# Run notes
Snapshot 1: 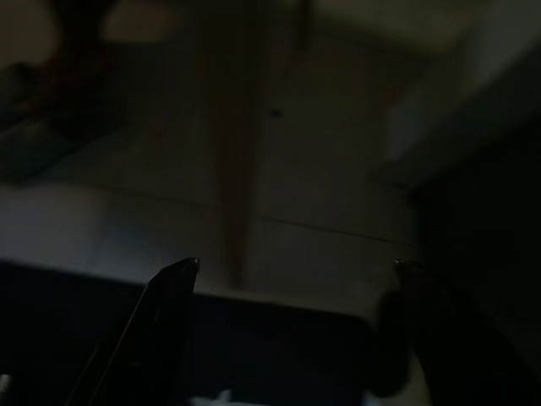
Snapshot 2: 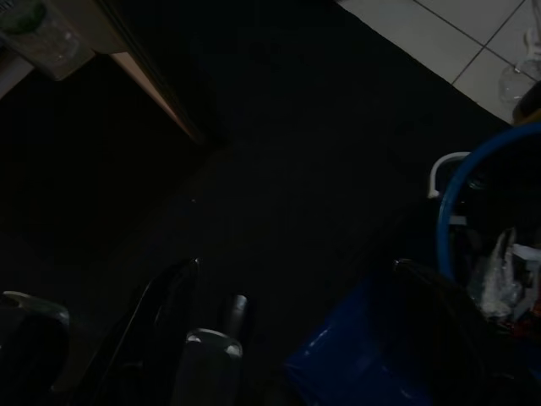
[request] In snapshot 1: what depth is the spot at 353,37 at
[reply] 0.739 m
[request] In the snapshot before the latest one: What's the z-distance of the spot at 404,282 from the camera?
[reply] 0.104 m
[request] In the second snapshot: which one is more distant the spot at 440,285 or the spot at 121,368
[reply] the spot at 440,285
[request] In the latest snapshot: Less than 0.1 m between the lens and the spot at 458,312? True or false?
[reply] true
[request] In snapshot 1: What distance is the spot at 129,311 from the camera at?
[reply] 0.082 m
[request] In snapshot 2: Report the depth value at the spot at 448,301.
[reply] 0.081 m
